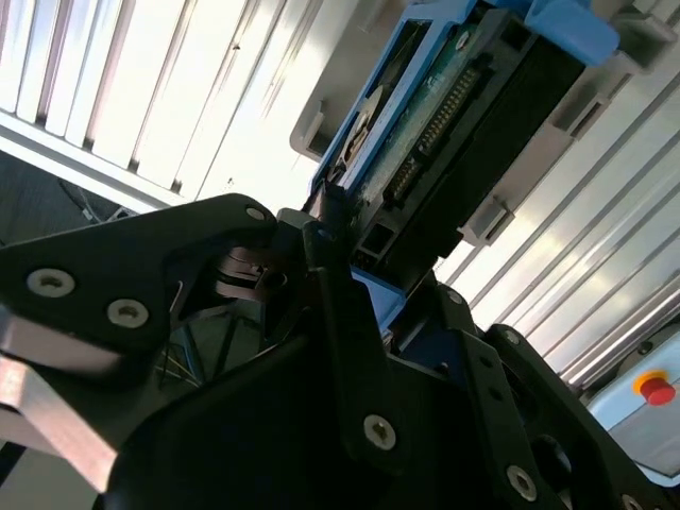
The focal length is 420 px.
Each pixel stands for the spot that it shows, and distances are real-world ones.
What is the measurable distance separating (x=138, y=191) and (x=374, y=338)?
1.200 ft

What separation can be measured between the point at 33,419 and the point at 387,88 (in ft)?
0.521

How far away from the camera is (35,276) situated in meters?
0.068

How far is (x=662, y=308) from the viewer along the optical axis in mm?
455

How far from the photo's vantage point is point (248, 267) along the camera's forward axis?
4.37 inches

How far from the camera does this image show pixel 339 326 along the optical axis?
8.5cm

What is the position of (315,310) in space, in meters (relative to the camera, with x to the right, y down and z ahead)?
(-0.005, 0.013, 0.092)

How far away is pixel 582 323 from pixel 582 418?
0.422m

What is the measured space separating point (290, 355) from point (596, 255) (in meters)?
0.431

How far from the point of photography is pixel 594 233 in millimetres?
408

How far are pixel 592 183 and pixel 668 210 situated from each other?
0.285ft

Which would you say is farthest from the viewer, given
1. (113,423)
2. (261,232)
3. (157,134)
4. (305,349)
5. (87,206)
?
(87,206)

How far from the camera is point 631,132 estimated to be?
14.11 inches

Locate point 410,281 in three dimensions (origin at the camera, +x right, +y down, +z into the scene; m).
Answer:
(0.022, 0.009, 0.129)

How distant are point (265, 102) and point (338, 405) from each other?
12.61 inches

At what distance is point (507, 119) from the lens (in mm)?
105

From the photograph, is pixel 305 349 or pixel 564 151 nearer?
pixel 305 349

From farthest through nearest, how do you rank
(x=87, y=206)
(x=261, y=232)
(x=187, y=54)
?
1. (x=87, y=206)
2. (x=187, y=54)
3. (x=261, y=232)

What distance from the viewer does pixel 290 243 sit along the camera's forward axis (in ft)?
0.392

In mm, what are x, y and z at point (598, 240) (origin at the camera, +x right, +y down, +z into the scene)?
(257, -11, 412)

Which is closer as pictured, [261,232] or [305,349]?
[305,349]

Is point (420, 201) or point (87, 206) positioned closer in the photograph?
point (420, 201)

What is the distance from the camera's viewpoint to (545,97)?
0.103 meters
